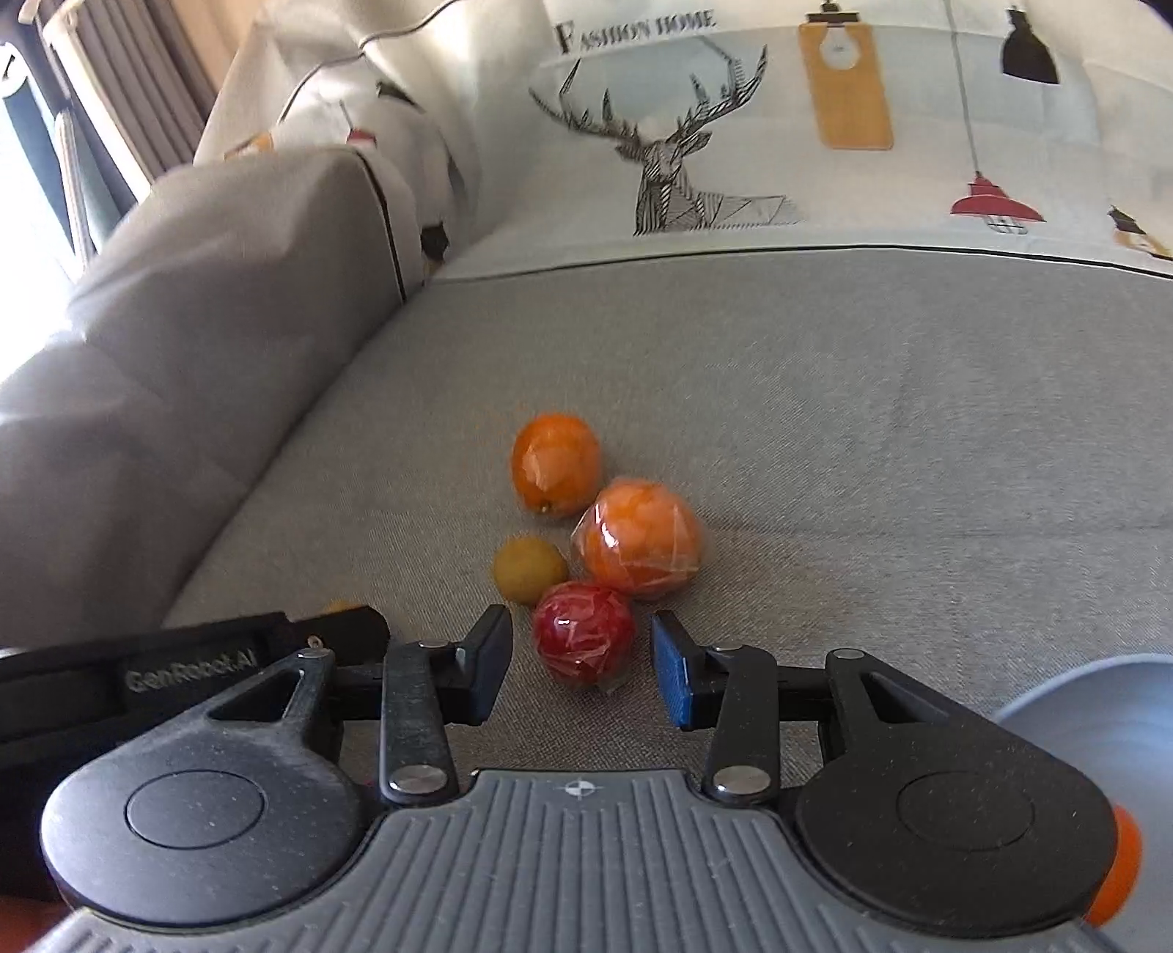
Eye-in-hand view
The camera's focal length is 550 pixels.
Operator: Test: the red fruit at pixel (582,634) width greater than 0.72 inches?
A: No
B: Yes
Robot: B: Yes
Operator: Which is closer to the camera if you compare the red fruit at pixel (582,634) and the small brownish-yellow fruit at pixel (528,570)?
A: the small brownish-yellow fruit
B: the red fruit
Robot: B: the red fruit
